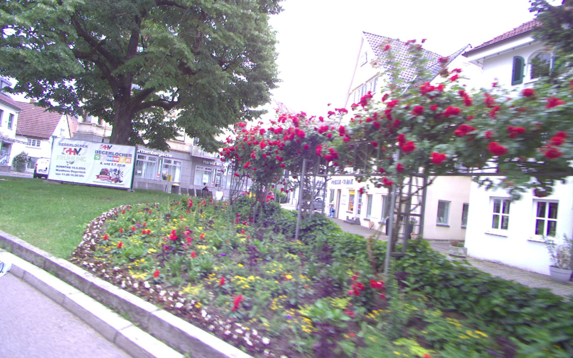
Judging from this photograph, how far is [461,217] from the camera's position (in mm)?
15223

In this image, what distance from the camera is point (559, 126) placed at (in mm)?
2250

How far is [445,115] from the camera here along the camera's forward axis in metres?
3.22

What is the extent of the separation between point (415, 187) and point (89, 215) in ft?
21.0

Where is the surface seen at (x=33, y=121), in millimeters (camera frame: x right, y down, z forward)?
(-35776, -8827, 41400)

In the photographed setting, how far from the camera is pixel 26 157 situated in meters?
39.5

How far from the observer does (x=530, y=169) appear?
2637 millimetres

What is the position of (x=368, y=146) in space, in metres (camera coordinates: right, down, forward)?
(1.27, -0.61, 4.64)

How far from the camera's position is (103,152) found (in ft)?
41.2

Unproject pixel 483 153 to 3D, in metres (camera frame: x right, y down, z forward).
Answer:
(1.86, -0.30, 2.80)

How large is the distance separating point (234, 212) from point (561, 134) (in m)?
7.17

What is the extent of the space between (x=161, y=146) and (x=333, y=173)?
1503 centimetres

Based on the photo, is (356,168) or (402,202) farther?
(356,168)

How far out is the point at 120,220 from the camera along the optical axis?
6.16m

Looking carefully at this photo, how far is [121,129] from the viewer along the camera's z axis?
1346cm

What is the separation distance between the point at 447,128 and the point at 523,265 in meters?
9.84

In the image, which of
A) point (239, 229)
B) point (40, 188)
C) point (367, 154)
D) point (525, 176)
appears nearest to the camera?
point (525, 176)

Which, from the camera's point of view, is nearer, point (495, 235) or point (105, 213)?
point (105, 213)

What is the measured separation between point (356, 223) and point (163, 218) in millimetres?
15962

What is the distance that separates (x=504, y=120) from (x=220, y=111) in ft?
46.0

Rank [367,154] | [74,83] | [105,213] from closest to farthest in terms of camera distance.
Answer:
1. [367,154]
2. [105,213]
3. [74,83]

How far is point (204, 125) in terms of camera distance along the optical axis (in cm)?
1237

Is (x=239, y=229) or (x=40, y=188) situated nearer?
(x=239, y=229)
